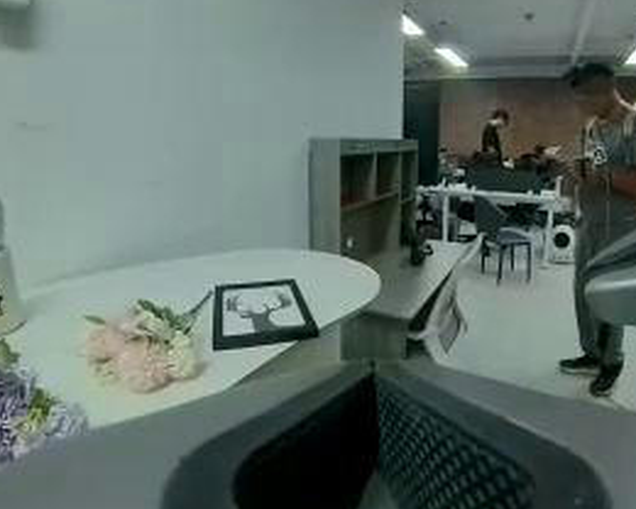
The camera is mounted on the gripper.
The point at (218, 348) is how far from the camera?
Estimated at 51.0 centimetres.
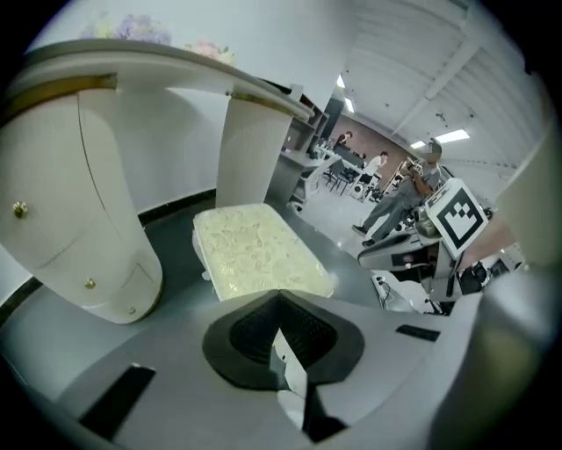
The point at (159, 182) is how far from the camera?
Estimated at 60.1 centimetres.
